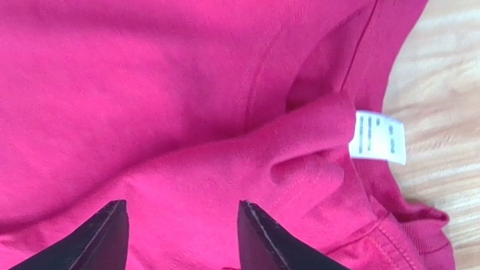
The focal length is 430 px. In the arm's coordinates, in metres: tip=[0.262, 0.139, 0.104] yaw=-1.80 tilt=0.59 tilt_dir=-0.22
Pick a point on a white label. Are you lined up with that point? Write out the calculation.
White label: pixel (377, 137)
Going straight down, the gripper lands at: (184, 159)
Error right in the picture: about 0.099 m
Error up in the picture: about 0.009 m
Picture right, in the arm's axes = (cos(yaw), sin(yaw)) = (cos(-1.80), sin(-1.80)) = (-0.227, -0.974)
Picture up, in the arm's axes = (-sin(yaw), cos(yaw)) = (0.974, -0.227)
Move = error right * picture right + error up * picture up = 0.099 * (-0.227, -0.974) + 0.009 * (0.974, -0.227) = (-0.014, -0.098) m
New position = tip + move = (0.262, 0.139) + (-0.014, -0.098) = (0.248, 0.041) m
Distance to move = sqrt((-0.014)^2 + (-0.098)^2) = 0.099 m
Lined up (within 0.02 m)? 0.099 >= 0.02, so no
